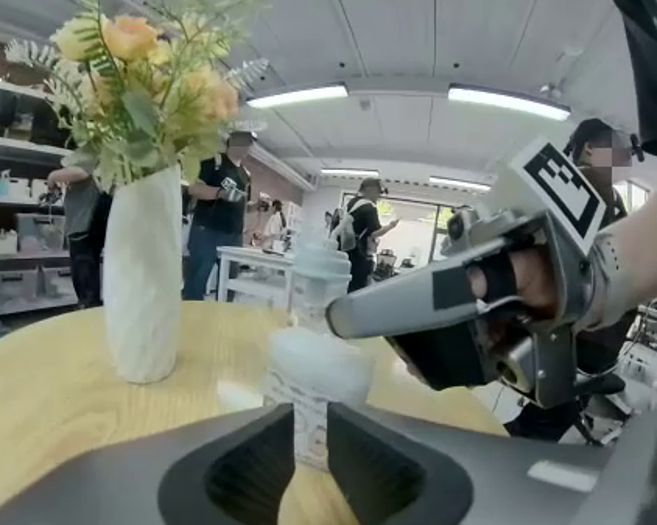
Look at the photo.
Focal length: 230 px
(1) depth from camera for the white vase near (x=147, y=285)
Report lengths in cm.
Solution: 16.2 centimeters
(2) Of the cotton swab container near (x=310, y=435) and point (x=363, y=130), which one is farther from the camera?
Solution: point (x=363, y=130)
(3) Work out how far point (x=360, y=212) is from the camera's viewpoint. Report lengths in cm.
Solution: 221.0 centimeters
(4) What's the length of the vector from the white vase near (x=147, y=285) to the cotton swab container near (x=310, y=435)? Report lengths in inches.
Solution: 6.8 inches
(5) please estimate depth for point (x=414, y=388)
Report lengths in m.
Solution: 0.263 meters
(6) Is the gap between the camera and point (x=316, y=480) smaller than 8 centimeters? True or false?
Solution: false
